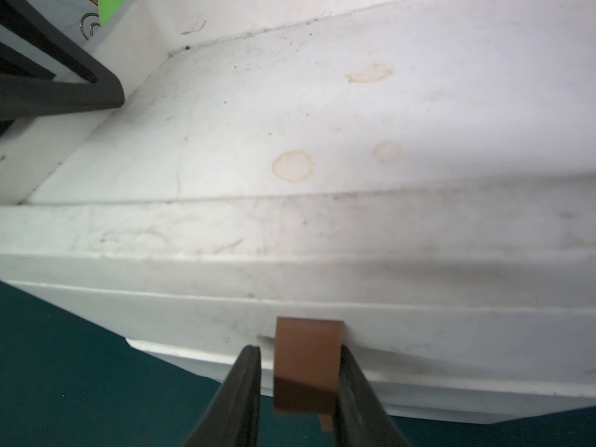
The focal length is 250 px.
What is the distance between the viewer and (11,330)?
0.330 metres

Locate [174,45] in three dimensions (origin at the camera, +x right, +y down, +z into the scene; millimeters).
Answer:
(-91, -121, 176)

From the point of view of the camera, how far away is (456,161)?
0.261ft

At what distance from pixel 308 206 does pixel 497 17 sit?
5.60 inches

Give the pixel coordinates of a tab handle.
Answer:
(307,336)

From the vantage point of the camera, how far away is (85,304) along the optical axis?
9.1 centimetres

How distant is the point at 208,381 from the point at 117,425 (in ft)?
0.326

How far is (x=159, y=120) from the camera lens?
124mm

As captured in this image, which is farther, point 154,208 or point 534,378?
point 534,378

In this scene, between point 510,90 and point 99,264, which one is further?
point 510,90

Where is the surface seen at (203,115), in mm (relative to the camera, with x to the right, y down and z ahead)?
(-46, -50, 120)

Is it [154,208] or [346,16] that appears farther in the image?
[346,16]

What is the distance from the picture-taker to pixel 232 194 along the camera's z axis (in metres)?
0.084

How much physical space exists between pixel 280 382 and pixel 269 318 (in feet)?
0.056

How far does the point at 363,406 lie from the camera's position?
6.6 cm

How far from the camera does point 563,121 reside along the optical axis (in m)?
0.081

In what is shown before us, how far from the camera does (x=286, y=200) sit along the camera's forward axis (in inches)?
2.56

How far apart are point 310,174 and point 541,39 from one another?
0.112 meters
